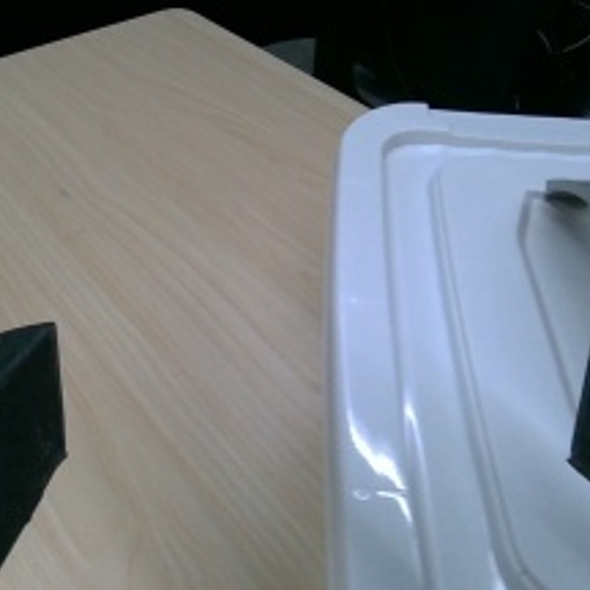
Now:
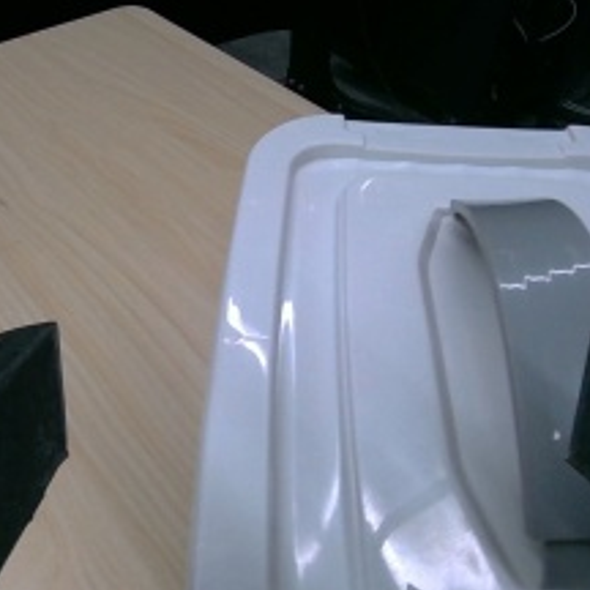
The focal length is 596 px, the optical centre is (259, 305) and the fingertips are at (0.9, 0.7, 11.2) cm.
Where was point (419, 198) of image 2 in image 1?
[508, 181]
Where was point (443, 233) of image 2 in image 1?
[536, 214]
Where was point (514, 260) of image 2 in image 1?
out of view
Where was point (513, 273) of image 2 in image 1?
out of view
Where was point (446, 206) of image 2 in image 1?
[538, 188]
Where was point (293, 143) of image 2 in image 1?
[383, 129]
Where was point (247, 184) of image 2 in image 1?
[343, 165]
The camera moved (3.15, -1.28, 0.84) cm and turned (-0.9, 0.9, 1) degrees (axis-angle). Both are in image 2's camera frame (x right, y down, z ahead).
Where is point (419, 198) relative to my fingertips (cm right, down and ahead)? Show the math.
Same point in image 1: (508, 181)
Lens distortion: small
With the camera's turn undone = (508, 181) rotated by (0.9, -0.9, -1) degrees = (496, 168)
Disparity in x = 496 − 419 = 77 px
Pixels from centre = 496 − 259 = 237 px
Depth = (focal length × move right − pixels from centre × move ahead) / disparity = (596 × 3.15 − 237 × 0.84) / 77 = (1877.4 − 199.08) / 77 = 1678.32 / 77 = 21.8 cm
Right of the camera = (x − centre x) × depth / focal length = (419 − 259) × 21.8 / 596 = 5.9 cm
Down from the camera = (y − centre y) × depth / focal length = (198 − 305) × 21.8 / 596 = -3.9 cm
From the fingertips = (right, down, depth) − fingertips = (5.9, -3.9, 21.8) − (0.9, 0.7, 11.2) = (5.0, -4.6, 10.6) cm
Between the fingers? no
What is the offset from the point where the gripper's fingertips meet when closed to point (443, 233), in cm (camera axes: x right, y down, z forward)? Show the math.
Same point in image 1: (536, 214)
Lens distortion: small
With the camera's turn undone = (536, 214) rotated by (0.9, -0.9, -1) degrees = (524, 200)
Disparity in x = 524 − 443 = 81 px
Pixels from centre = 524 − 259 = 265 px
Depth = (focal length × move right − pixels from centre × move ahead) / disparity = (596 × 3.15 − 265 × 0.84) / 81 = (1877.4 − 222.6) / 81 = 1654.8 / 81 = 20.4 cm
Right of the camera = (x − centre x) × depth / focal length = (443 − 259) × 20.4 / 596 = 6.3 cm
Down from the camera = (y − centre y) × depth / focal length = (233 − 305) × 20.4 / 596 = -2.5 cm
From the fingertips = (right, down, depth) − fingertips = (6.3, -2.5, 20.4) − (0.9, 0.7, 11.2) = (5.4, -3.2, 9.2) cm
Between the fingers? no
